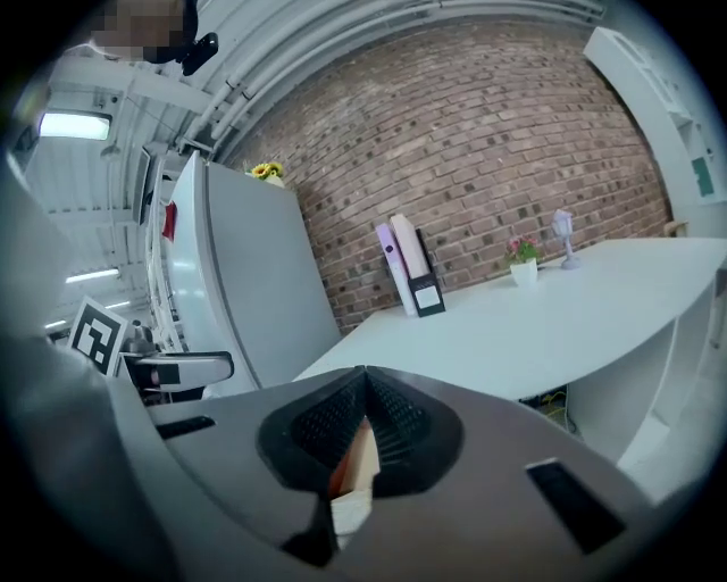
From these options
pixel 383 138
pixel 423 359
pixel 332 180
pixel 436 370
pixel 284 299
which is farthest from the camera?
pixel 332 180

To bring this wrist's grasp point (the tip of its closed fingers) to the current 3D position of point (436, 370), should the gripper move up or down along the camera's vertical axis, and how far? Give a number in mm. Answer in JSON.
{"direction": "down", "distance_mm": 93}

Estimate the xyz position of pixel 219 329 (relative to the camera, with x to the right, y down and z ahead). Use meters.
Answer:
(-0.391, 0.124, 0.372)

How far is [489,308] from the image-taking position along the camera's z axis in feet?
1.31

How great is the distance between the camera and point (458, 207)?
661 mm

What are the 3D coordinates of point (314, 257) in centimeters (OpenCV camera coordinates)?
(-30.0, -14.9, 97.3)

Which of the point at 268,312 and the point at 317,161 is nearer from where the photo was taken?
the point at 268,312

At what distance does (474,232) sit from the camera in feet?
2.14

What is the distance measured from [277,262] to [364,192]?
0.53 meters

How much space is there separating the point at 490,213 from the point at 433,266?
1.133 ft

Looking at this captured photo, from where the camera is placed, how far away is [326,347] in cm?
76.1

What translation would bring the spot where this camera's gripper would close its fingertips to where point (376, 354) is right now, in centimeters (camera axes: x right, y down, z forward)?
(3.3, 11.7, 28.6)

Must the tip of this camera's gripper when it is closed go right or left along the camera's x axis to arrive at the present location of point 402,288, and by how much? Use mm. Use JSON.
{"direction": "right", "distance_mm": 126}

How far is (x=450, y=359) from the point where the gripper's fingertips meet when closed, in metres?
0.24

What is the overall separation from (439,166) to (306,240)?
0.74 meters

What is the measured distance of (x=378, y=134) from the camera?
2.392 ft

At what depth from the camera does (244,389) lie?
398 millimetres

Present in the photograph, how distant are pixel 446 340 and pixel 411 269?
0.821 feet

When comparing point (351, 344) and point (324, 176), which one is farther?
point (324, 176)

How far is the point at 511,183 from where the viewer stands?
552 mm

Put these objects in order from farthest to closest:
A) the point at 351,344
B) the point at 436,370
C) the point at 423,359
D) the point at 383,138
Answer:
1. the point at 383,138
2. the point at 351,344
3. the point at 423,359
4. the point at 436,370

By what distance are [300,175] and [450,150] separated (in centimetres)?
85.6

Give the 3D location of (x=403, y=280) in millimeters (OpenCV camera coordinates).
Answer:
(122, -9, 544)

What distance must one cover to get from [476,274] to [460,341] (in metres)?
0.49

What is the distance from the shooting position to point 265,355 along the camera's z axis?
1.560ft

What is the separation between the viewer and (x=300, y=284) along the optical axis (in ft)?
2.40

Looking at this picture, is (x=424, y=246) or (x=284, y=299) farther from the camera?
(x=424, y=246)
